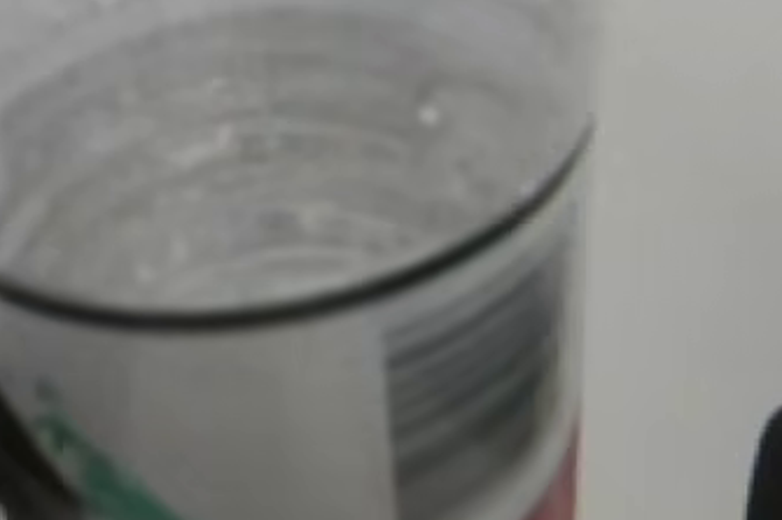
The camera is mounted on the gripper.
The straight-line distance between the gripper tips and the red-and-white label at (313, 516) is 4 centimeters.
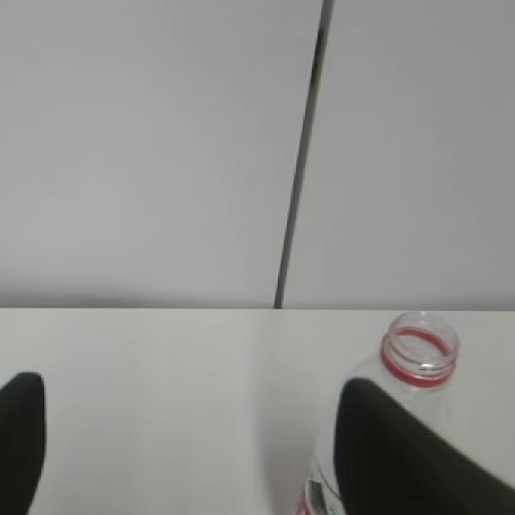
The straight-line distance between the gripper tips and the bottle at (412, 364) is 15 centimeters.
